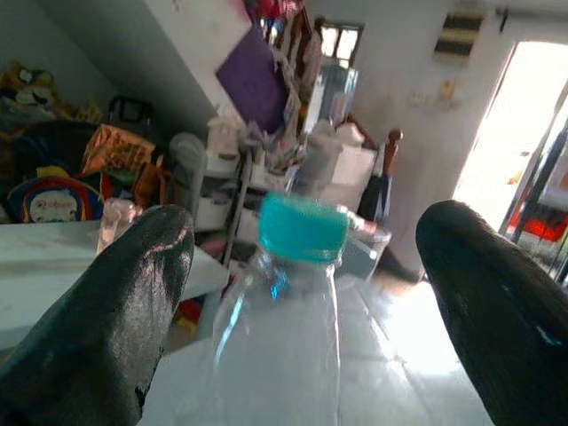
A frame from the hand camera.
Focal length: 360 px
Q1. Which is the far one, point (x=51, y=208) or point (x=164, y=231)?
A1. point (x=51, y=208)

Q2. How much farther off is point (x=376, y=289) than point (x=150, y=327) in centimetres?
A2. 60.7

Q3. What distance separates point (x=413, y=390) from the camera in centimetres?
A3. 40.2

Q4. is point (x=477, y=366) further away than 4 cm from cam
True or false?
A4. True.

